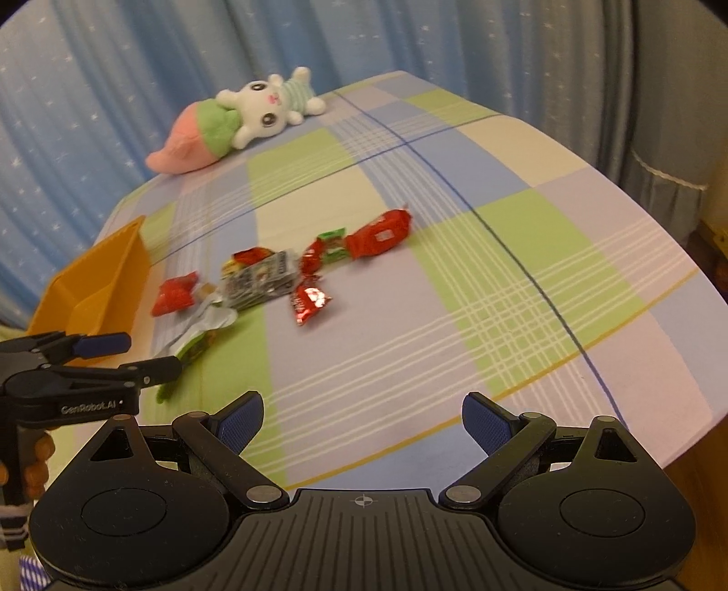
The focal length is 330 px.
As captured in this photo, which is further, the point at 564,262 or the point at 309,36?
the point at 309,36

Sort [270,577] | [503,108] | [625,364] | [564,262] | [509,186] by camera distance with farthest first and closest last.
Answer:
[503,108] → [509,186] → [564,262] → [625,364] → [270,577]

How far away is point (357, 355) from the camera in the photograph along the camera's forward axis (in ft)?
0.83

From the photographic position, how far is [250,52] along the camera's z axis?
0.58 meters

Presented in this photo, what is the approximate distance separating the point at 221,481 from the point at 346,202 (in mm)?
354

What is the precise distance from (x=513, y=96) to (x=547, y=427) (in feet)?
3.39

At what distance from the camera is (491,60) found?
702 millimetres

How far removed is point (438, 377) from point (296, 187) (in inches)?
12.74

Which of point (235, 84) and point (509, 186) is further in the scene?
point (235, 84)

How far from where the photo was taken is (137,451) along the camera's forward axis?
0.06 meters

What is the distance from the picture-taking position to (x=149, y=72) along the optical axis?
553 millimetres

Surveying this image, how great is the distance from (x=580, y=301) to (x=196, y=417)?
10.15 inches

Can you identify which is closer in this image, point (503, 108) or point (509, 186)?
point (509, 186)

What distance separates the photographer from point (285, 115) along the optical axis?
0.55 metres

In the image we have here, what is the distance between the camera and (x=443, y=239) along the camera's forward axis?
299 millimetres

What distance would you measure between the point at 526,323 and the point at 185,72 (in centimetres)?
95.4

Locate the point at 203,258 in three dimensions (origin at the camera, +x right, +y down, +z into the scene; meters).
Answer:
(-0.203, -0.071, 0.395)

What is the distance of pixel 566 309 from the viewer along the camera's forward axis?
224 millimetres

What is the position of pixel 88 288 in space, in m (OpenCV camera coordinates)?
(-0.468, -0.045, 0.441)

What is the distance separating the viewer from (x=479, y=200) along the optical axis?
1.042 feet

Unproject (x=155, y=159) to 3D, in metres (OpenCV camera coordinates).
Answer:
(-0.446, -0.334, 0.578)

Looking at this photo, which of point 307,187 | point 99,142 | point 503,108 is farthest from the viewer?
point 503,108

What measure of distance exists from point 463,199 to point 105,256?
51.3 cm
